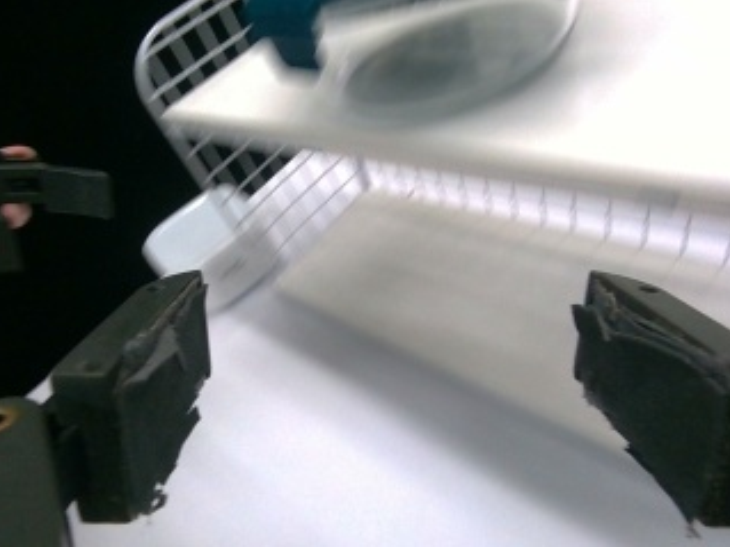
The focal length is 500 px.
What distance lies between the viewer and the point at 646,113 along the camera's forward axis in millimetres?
172

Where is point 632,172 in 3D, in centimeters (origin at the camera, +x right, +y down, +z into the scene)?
(8.2, -3.1, 15.3)

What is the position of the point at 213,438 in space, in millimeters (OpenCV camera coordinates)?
(-122, 133, 396)

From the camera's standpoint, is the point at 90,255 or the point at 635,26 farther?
the point at 90,255

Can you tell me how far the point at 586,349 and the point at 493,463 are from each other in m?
0.24

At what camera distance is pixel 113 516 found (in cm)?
6.8

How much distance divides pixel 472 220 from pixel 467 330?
0.407ft

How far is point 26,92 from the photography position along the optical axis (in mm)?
837

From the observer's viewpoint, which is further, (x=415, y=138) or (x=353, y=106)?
(x=353, y=106)

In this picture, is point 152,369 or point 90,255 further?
point 90,255

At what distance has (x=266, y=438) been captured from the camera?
38.0 cm

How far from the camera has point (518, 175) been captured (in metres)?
0.18

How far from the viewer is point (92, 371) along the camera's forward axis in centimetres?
6.4

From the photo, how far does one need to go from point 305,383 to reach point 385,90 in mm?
245

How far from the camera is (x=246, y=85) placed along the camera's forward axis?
34.5 centimetres

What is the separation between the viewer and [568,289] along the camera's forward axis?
0.36 meters

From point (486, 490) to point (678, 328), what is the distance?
0.851ft

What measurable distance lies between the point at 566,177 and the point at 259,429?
0.31 m

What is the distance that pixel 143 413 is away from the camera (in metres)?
0.07

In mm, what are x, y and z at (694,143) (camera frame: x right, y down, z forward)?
(101, -40, 154)

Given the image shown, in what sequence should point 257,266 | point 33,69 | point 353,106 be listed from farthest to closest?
point 33,69 → point 257,266 → point 353,106

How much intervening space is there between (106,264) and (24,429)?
3.572 feet

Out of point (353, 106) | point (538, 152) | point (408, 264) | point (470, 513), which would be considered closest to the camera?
point (538, 152)
